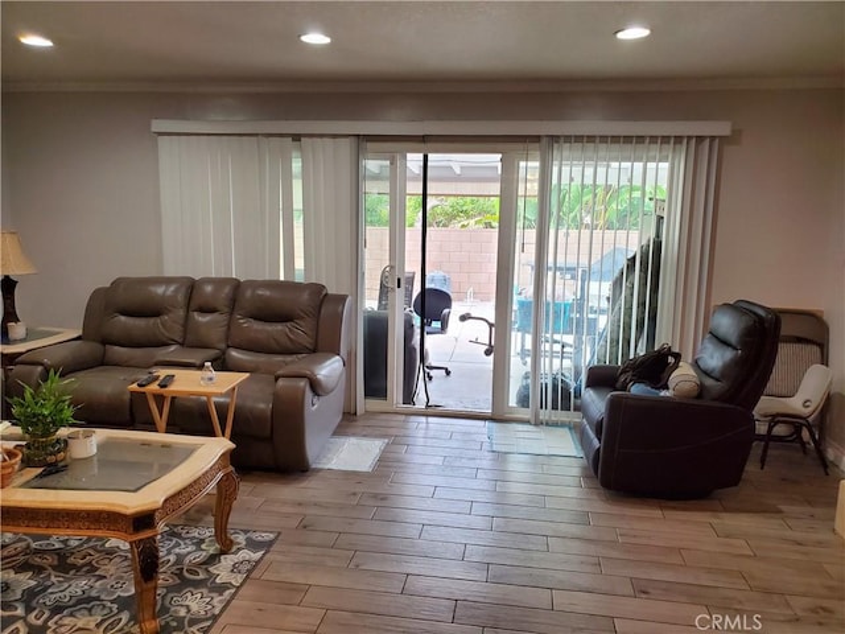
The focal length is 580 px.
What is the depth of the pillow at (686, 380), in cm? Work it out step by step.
Opposite edges: (684, 361), (684, 398)
Actual span ≈ 18.6 cm
Apparent span = 398 - 361 = 37 px
Depth = focal length * actual span / apparent span = 580 * 18.6 / 37 = 291.6 cm
